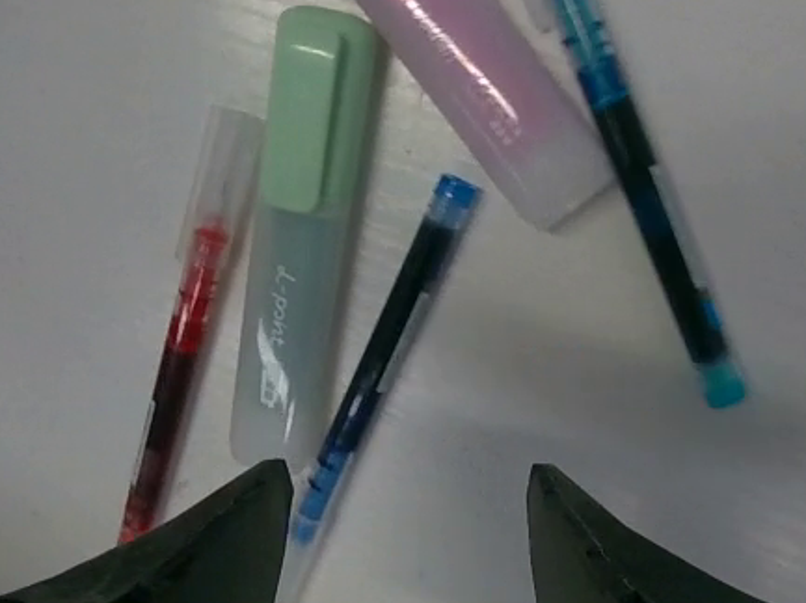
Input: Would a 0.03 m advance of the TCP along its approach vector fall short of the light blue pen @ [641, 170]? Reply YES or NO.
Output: YES
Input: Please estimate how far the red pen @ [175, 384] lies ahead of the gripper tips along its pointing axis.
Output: In the gripper's forward direction, the gap from the tips to the red pen @ [175, 384] measures 0.053 m.
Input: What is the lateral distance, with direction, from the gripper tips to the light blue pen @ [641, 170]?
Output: To line the gripper up with the light blue pen @ [641, 170], it needs to move 0.052 m to the right.
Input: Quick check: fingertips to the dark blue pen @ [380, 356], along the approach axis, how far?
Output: Projected onto the approach axis, the distance from the fingertips to the dark blue pen @ [380, 356] comes to 0.048 m.
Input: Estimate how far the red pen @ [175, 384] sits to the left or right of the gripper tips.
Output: I need to move sideways to line up with the red pen @ [175, 384], and the move is 0.068 m to the left.
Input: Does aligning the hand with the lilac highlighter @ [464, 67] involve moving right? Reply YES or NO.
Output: YES
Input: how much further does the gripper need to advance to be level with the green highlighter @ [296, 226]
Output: Counting only the direction the gripper points, the green highlighter @ [296, 226] is ahead of the jaw tips by 0.065 m.
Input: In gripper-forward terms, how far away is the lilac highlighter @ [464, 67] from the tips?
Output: Along the tool axis, the lilac highlighter @ [464, 67] sits beyond the tool tip by 0.075 m.
